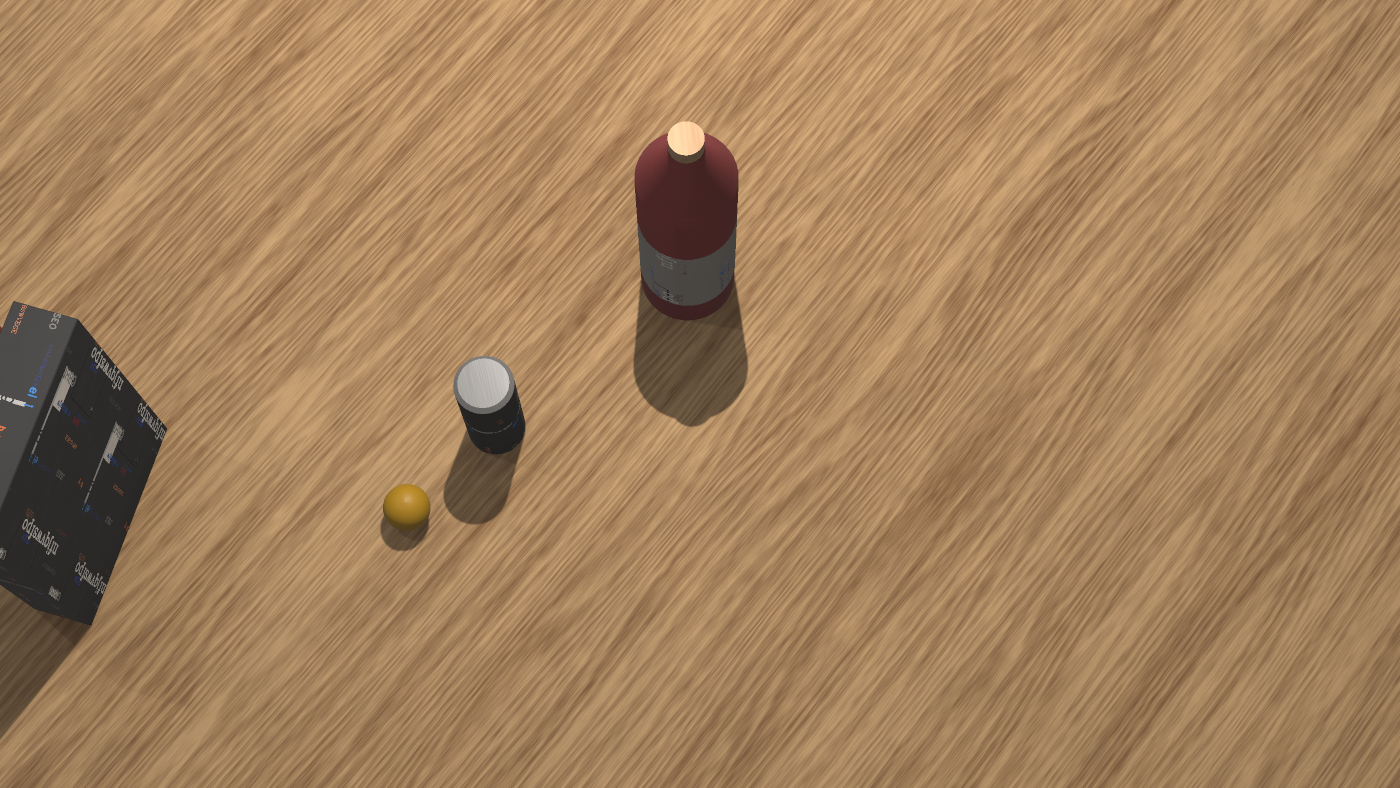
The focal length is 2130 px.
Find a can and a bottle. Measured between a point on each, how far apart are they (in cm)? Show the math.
Can: at (489, 404), depth ≈ 183.1 cm
Bottle: at (687, 222), depth ≈ 177.4 cm
Offset across the image ≈ 22.9 cm
Depth offset = 183.1 - 177.4 = 5.7 cm
Distance = √(offset across the image² + depth offset²) = √(22.9² + 5.7²) = 23.6 cm
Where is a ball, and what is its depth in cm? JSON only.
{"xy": [406, 507], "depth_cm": 189.8}
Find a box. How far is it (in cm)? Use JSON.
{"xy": [66, 462], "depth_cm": 174.0}
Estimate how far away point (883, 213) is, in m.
2.03
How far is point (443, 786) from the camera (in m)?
1.86
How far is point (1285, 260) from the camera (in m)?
2.02
